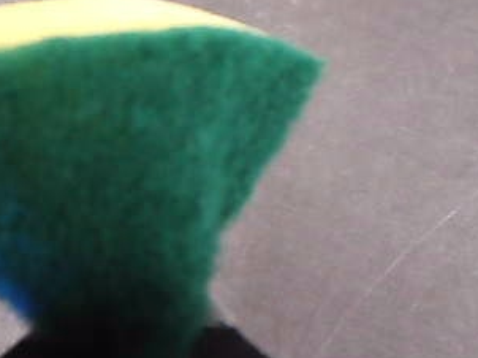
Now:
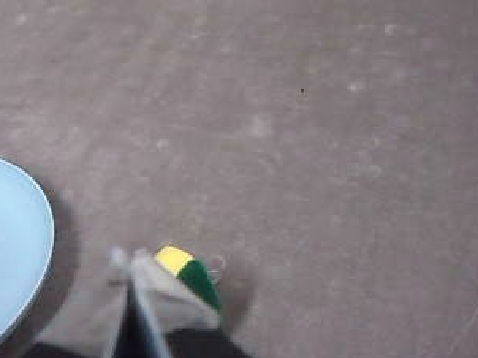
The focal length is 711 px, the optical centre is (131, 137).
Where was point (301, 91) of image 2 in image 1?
hidden
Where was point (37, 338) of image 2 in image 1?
out of view
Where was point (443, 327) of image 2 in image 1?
[304, 343]
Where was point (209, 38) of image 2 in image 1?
out of view
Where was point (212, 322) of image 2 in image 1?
on the gripper
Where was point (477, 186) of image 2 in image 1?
[352, 197]
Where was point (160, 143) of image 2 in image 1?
hidden
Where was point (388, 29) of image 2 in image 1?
out of view
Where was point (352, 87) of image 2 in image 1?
hidden
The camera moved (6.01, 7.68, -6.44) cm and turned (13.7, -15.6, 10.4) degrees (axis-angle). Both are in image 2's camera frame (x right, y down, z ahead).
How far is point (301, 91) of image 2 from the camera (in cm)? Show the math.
Same point in image 1: hidden, so can't triangulate
Depth ≈ 56.9 cm
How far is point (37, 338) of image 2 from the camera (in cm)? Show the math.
Same point in image 1: out of view, so can't triangulate
Depth ≈ 43.9 cm
